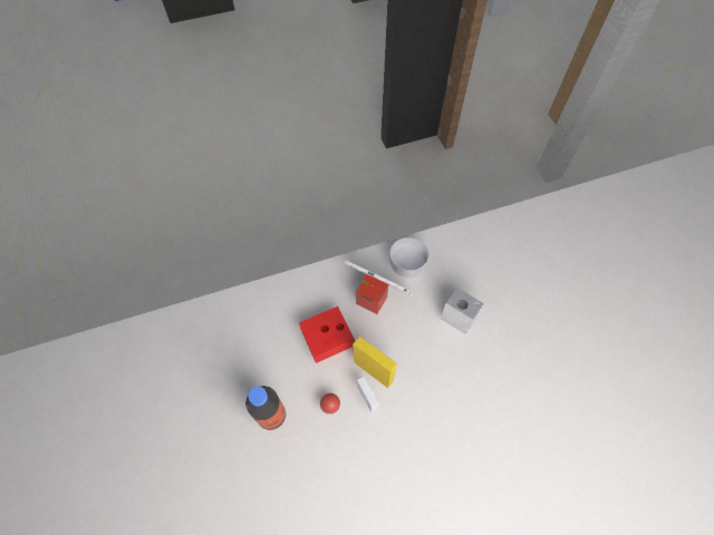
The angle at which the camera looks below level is 60°.
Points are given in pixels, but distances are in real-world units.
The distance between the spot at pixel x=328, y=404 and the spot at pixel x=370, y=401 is 0.081 m.
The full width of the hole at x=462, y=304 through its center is 0.023 m.
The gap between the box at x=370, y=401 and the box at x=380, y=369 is 0.020 m.
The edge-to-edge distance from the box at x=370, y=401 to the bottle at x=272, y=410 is 0.148 m.
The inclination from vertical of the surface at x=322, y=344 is 86°.
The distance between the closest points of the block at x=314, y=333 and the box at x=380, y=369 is 0.023 m.
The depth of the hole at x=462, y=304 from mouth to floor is 0.028 m.
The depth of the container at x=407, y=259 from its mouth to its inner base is 0.033 m.
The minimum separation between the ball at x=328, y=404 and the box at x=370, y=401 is 0.044 m.
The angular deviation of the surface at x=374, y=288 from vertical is 90°.
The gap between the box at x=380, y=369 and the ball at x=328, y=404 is 0.078 m.
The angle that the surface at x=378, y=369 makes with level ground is 89°.
